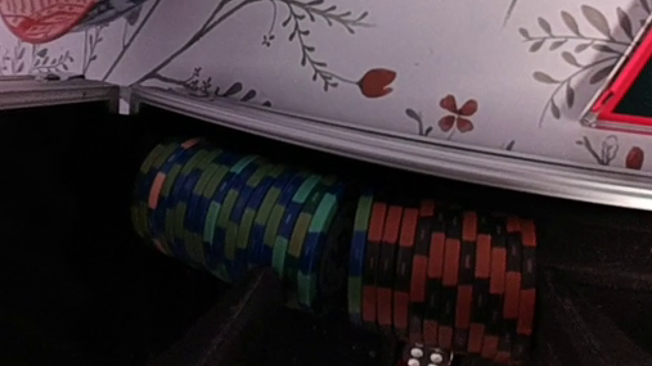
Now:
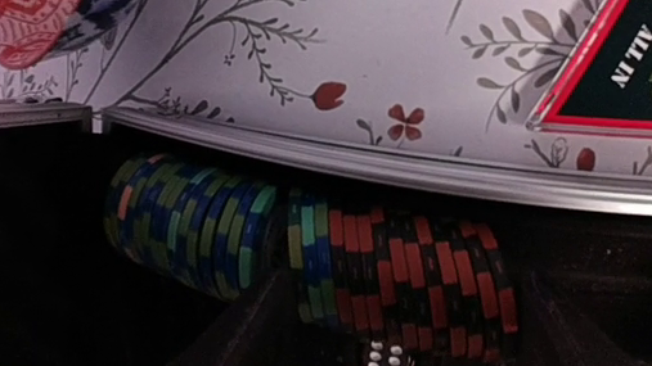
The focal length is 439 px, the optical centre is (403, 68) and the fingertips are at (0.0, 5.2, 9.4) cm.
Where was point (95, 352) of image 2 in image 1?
[110, 344]
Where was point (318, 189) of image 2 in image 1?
[365, 179]
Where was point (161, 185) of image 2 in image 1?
[198, 173]
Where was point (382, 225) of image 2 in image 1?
[429, 219]
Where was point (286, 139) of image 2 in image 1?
[327, 125]
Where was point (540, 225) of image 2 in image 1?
[586, 221]
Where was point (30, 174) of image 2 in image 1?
[50, 157]
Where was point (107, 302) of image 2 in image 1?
[127, 293]
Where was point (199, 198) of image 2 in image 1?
[241, 188]
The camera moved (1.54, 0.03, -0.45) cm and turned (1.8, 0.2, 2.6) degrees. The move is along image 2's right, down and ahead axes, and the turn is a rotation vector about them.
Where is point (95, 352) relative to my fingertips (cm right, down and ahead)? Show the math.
Match in image 1: (110, 344)
Lens distortion: too large to triangulate
Estimated depth ≈ 11.3 cm
Right of the camera ≈ -11.7 cm
Down from the camera ≈ 10.8 cm
From the fingertips = (right, down, depth) − fingertips = (-11.7, 10.8, 11.3) − (0.0, 5.2, 9.4) = (-11.7, 5.6, 1.9) cm
If I closed now, would that point be between the fingertips? no
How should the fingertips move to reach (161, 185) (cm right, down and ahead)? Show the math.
Match in image 1: (198, 173)
Lens distortion: too large to triangulate
Estimated depth ≈ 10.8 cm
Right of the camera ≈ -6.8 cm
Down from the camera ≈ 3.3 cm
From the fingertips = (right, down, depth) − fingertips = (-6.8, 3.3, 10.8) − (0.0, 5.2, 9.4) = (-6.8, -1.9, 1.4) cm
If I closed now, would that point be between the fingertips? no
